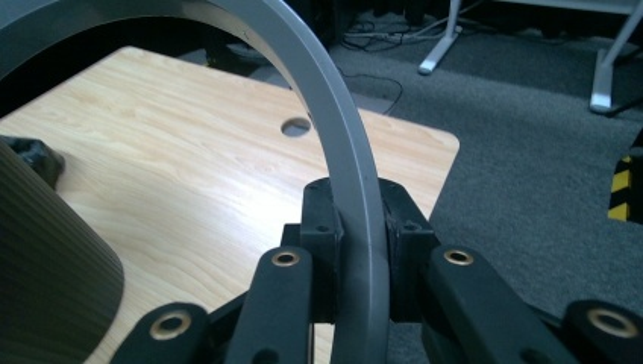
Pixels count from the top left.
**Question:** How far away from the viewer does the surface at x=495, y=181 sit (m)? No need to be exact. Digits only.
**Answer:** 1.2

